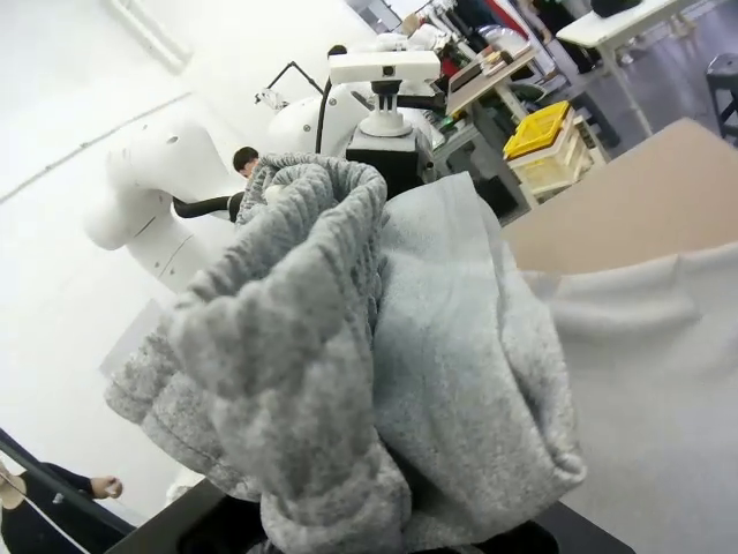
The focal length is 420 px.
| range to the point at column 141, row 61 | 133.3 inches |
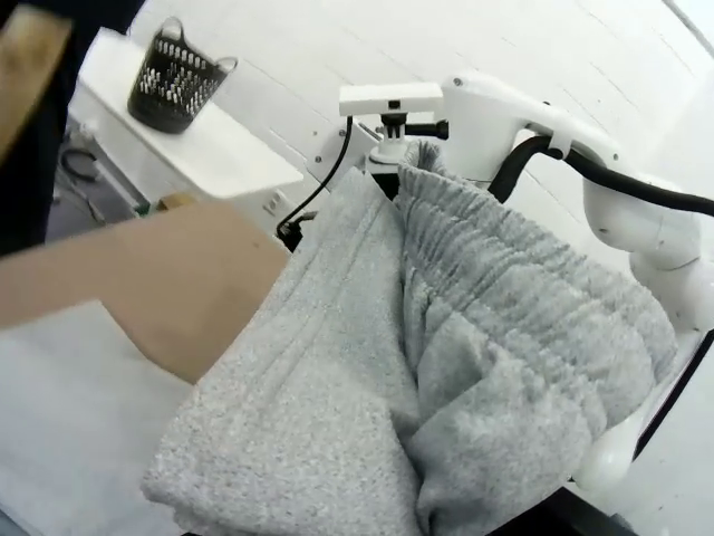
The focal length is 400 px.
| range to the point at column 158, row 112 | 33.2 inches |
